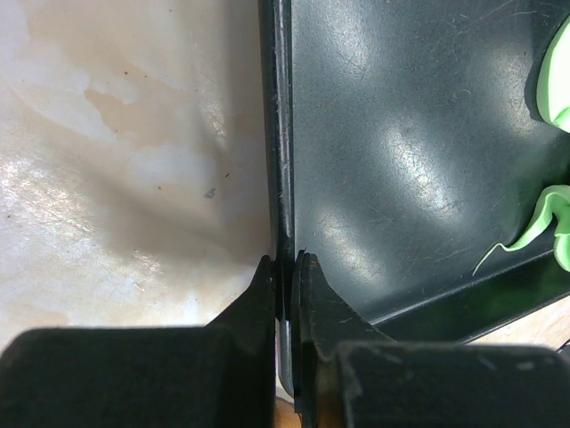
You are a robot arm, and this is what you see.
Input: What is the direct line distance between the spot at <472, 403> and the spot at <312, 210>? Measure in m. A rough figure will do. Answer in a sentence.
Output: The spot at <312, 210> lies at a distance from the spot at <472, 403> of about 0.12 m.
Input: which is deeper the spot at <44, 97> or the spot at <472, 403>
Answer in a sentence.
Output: Of the spot at <44, 97> and the spot at <472, 403>, the more remote from the camera is the spot at <44, 97>.
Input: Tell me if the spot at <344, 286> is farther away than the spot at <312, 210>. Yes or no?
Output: yes
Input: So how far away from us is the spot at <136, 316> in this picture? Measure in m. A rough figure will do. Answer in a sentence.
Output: Looking through the camera, the spot at <136, 316> is about 0.14 m away.
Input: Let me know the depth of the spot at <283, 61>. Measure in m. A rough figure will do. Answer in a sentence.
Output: The camera depth at the spot at <283, 61> is 0.11 m.
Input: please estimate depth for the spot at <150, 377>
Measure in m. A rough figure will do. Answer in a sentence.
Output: As far as I can tell, the spot at <150, 377> is 0.03 m from the camera.
